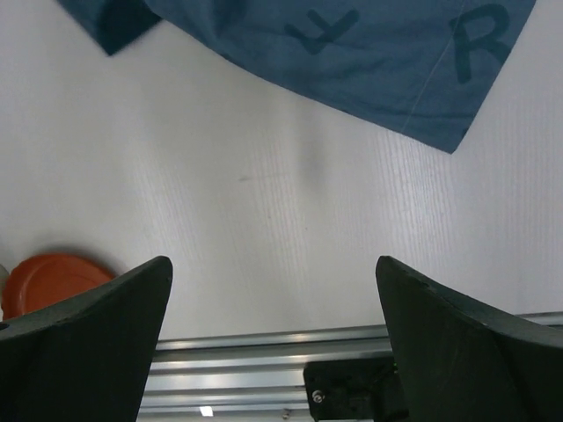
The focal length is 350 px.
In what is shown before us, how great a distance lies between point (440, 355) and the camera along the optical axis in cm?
9.1

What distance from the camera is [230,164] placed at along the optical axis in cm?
33.8

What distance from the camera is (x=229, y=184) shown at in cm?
34.4

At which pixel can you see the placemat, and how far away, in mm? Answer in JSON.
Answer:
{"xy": [369, 53], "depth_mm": 293}

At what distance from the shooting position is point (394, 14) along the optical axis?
0.921ft

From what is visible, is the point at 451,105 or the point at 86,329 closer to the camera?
the point at 86,329

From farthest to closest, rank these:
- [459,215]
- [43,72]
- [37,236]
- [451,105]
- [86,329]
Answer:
[37,236] > [43,72] > [459,215] > [451,105] > [86,329]

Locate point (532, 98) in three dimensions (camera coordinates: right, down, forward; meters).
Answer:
(0.211, -0.097, 0.286)

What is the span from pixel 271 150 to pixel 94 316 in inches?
10.20

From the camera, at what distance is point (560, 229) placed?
0.309 m

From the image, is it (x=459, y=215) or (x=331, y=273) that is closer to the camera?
(x=459, y=215)

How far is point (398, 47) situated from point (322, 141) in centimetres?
10.0

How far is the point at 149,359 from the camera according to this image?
12.4 cm

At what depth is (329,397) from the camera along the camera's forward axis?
381mm

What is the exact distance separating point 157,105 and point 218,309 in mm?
224

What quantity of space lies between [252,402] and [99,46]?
41.7cm

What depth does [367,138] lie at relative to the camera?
31.3cm

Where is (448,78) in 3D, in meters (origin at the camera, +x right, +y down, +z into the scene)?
(0.142, -0.115, 0.291)
